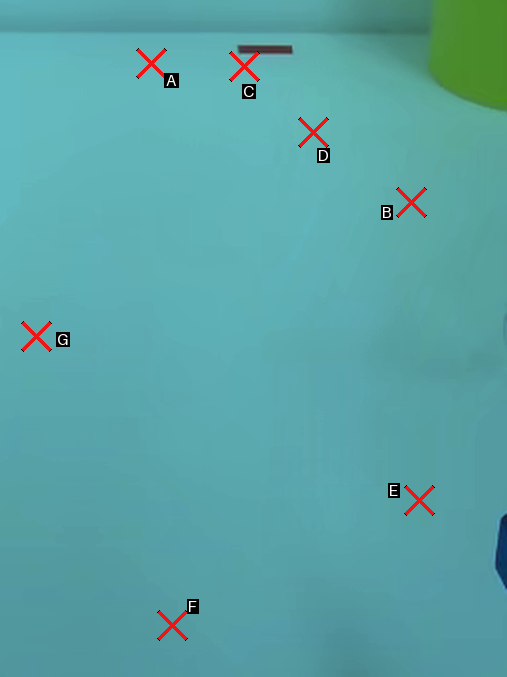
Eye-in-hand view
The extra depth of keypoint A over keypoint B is 0.152 metres.
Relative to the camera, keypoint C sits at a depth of 0.590 metres.
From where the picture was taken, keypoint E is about 0.283 metres away.
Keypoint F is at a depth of 0.246 metres.
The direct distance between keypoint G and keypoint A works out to 0.331 metres.
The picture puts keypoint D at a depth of 0.505 metres.
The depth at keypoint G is 0.350 metres.
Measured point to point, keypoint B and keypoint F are 0.290 metres apart.
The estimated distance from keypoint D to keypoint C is 0.124 metres.
